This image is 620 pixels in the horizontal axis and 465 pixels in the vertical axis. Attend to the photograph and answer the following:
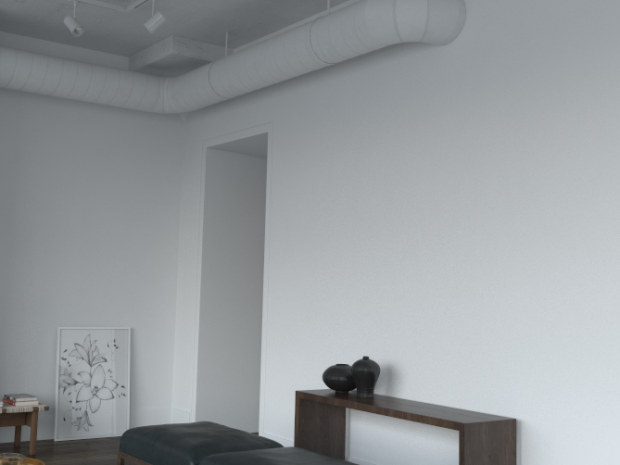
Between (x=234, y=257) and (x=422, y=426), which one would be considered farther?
(x=234, y=257)

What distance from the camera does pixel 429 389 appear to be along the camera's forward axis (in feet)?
15.7

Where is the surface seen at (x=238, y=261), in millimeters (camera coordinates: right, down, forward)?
(-627, 255, 7198)

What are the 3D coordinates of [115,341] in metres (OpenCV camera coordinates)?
(-1.63, 0.91, 6.85)

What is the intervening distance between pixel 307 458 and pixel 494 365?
1248 mm

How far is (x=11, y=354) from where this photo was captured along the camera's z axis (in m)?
6.35

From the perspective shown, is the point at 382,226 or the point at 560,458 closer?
the point at 560,458

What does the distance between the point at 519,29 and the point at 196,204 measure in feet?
11.5

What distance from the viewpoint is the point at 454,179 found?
4.74 m

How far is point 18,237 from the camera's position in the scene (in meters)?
6.41

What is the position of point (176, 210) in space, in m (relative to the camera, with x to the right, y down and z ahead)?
(-1.19, -0.19, 7.30)

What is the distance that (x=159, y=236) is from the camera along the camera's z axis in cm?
718

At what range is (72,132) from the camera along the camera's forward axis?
6725 mm

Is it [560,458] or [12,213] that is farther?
[12,213]

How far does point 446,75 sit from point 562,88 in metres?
0.82

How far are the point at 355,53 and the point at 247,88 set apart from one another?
1.18 m

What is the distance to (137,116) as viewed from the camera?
7.09 metres

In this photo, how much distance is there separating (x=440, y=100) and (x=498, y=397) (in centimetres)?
172

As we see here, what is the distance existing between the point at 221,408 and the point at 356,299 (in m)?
2.25

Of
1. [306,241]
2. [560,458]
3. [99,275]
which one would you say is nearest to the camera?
[560,458]

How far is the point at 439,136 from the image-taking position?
485 centimetres

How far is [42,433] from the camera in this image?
21.2ft

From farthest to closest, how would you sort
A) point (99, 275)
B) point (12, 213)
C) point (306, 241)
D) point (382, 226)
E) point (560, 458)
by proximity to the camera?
point (99, 275), point (12, 213), point (306, 241), point (382, 226), point (560, 458)
